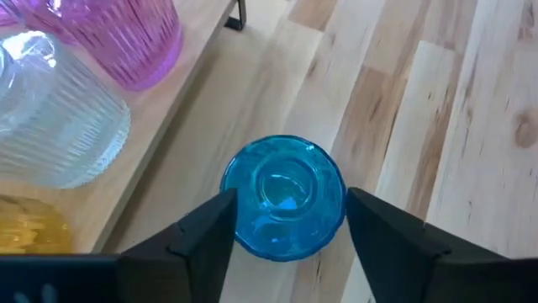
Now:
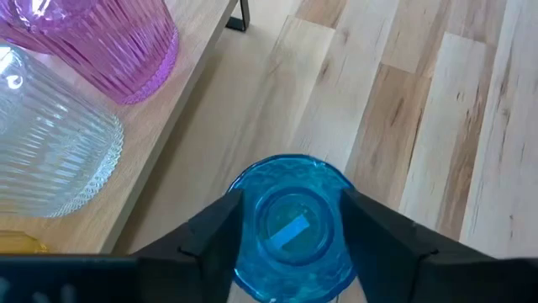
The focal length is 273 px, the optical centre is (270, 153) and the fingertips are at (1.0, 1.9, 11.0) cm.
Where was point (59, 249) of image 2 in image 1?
[71, 216]
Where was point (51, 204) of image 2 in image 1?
[67, 174]
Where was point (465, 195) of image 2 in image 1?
[432, 182]
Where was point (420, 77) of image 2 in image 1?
[397, 78]
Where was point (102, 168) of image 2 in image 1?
[111, 146]
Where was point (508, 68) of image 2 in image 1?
[473, 74]
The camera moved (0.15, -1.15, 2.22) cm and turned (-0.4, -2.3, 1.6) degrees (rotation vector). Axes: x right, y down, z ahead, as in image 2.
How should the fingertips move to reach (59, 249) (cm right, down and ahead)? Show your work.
In image 1: (71, 216)
Lens distortion: small
Without the rotation = (71, 216) rotated by (0.4, 2.3, -1.6) degrees = (89, 218)
Shift in y = 218 - 249 = -31 px
Pixels from centre = 218 - 153 = 65 px
Depth = (focal length * move down - pixels from centre * move ahead) / shift = (273 * (-1.15) - 65 * 2.22) / (-31) = (-313.95 - 144.3) / (-31) = -458.25 / (-31) = 14.8 cm
Right of the camera ≈ -11.6 cm
Down from the camera ≈ 5.3 cm
Offset = (right, down, depth) - fingertips = (-11.6, 5.3, 14.8) - (1.0, 1.9, 11.0) = (-12.6, 3.4, 3.8) cm
If I closed now, would that point be between the fingertips? no
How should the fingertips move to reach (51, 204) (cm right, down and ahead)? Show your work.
In image 1: (67, 174)
Lens distortion: small
Without the rotation = (67, 174) rotated by (0.4, 2.3, -1.6) degrees = (84, 177)
Shift in x = 84 - 51 = 33 px
Pixels from centre = 84 - 270 = -186 px
Depth = (focal length * move right - pixels from centre * move ahead) / shift = (273 * 0.15 - (-186) * 2.22) / 33 = (40.95 - (-412.92)) / 33 = 453.87 / 33 = 13.8 cm
Right of the camera = (x - centre x) * depth / focal length = (51 - 270) * 13.8 / 273 = -11.1 cm
Down from the camera = (y - centre y) * depth / focal length = (204 - 153) * 13.8 / 273 = 2.6 cm
Offset = (right, down, depth) - fingertips = (-11.1, 2.6, 13.8) - (1.0, 1.9, 11.0) = (-12.1, 0.7, 2.8) cm
If I closed now, would that point be between the fingertips? no
